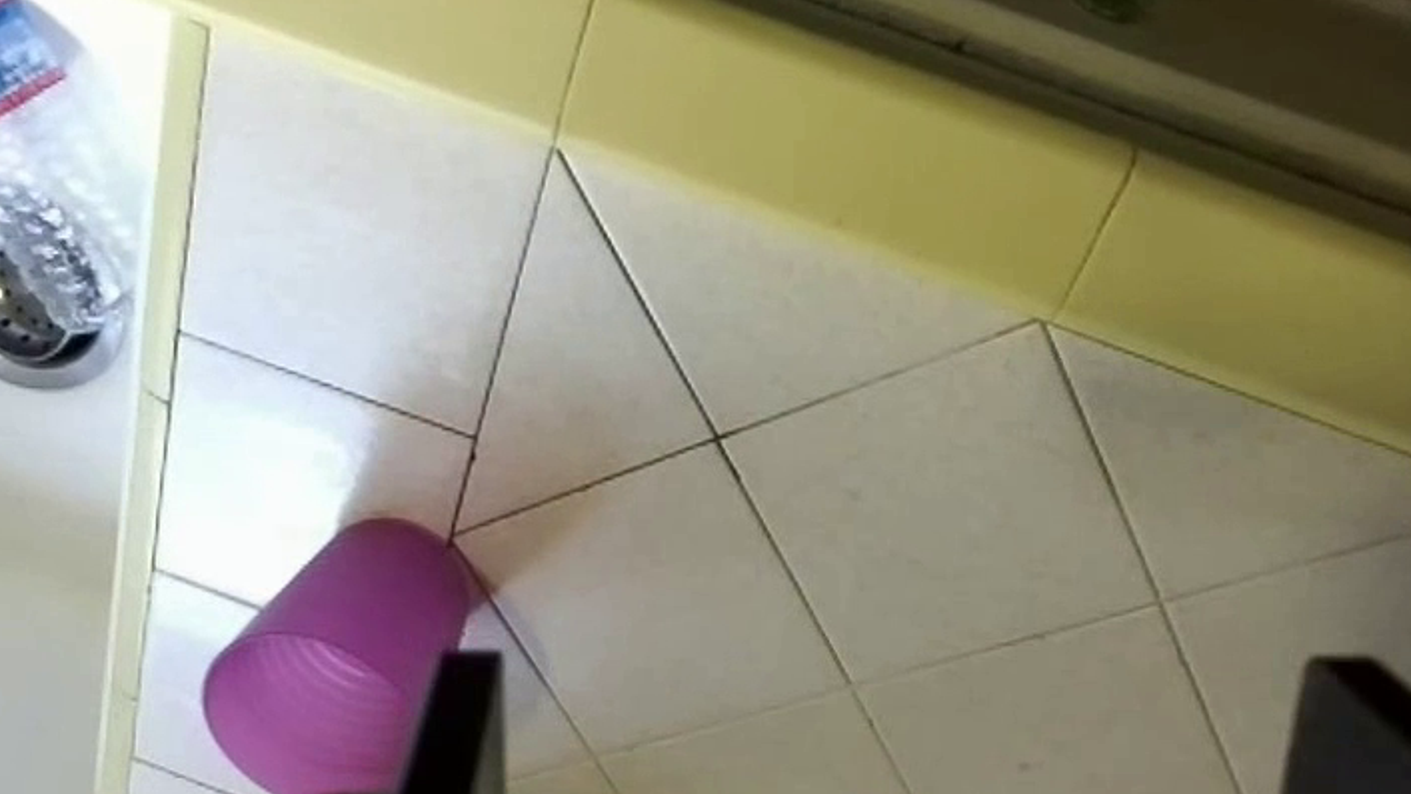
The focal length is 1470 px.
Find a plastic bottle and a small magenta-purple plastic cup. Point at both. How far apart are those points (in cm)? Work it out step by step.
Plastic bottle: at (10, 113), depth ≈ 58.2 cm
Small magenta-purple plastic cup: at (322, 677), depth ≈ 45.9 cm
Gap in the image plane ≈ 25.9 cm
Depth gap = 58.2 - 45.9 = 12.3 cm
Distance = √(gap in the image plane² + depth gap²) = √(25.9² + 12.3²) = 28.7 cm
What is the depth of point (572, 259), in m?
0.45
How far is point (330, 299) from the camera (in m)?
0.48
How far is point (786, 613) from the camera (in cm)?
50.6
